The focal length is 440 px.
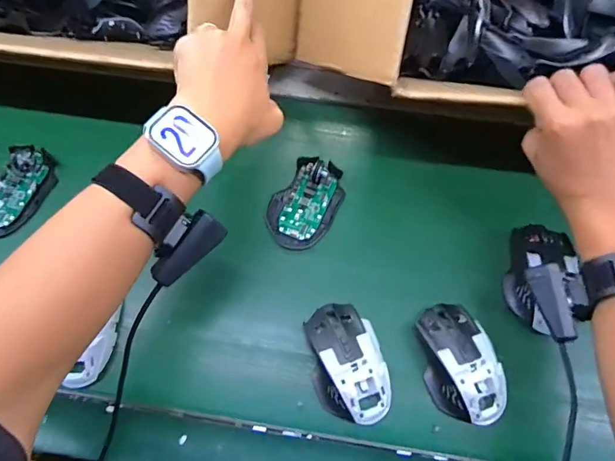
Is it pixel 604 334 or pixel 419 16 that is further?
pixel 419 16

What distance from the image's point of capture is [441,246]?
594mm

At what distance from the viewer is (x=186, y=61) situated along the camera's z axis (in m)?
0.370

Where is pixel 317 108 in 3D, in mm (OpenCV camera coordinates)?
(12, -158, 574)

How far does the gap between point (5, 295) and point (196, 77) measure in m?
0.218

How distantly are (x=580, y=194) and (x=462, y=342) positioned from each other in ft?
0.565

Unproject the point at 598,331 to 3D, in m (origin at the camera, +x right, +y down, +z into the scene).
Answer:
(0.240, 0.083, 0.377)

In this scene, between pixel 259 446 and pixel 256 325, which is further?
pixel 256 325

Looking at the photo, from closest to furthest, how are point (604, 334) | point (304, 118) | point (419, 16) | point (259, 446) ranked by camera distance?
point (604, 334), point (259, 446), point (419, 16), point (304, 118)

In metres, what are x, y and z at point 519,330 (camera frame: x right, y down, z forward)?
(0.253, 0.119, 0.541)

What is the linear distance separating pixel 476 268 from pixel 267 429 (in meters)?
0.329

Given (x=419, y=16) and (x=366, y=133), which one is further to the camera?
(x=366, y=133)

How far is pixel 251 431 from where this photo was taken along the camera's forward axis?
426 millimetres

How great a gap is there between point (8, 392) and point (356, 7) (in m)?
0.437

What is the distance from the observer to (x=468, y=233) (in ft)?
1.907

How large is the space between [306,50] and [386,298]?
0.334 m

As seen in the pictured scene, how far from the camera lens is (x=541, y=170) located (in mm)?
438

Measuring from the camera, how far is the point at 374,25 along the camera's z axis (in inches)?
16.77

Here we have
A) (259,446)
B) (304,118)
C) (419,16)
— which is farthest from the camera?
(304,118)

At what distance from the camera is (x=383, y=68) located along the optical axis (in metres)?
0.421

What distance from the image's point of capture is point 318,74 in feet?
1.947

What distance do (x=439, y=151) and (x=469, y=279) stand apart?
6.71 inches

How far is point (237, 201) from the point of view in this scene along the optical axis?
58.7 cm
